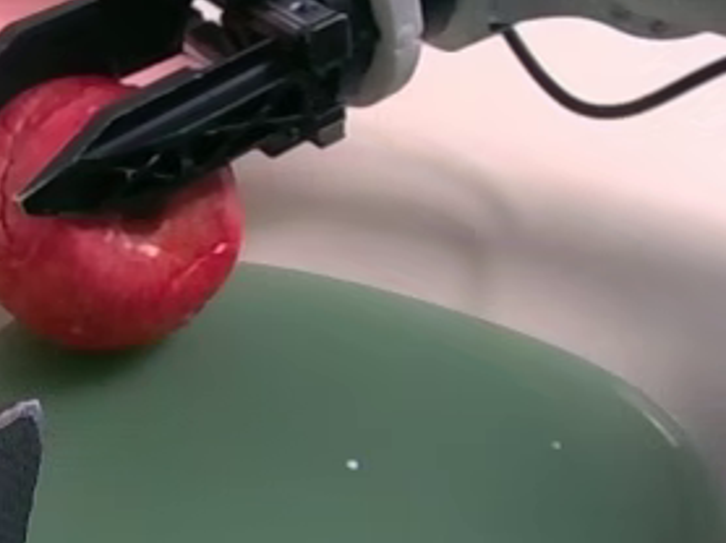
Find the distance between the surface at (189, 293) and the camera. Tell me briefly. Looks like 27.7 cm.
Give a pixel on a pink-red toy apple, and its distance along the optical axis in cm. (108, 283), 25.9 cm
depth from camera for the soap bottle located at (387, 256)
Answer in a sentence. The camera can't see the soap bottle from here.
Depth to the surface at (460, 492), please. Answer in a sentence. That's 26.5 cm.
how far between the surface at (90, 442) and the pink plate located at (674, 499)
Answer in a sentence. No pink plate in view, so I can't say.
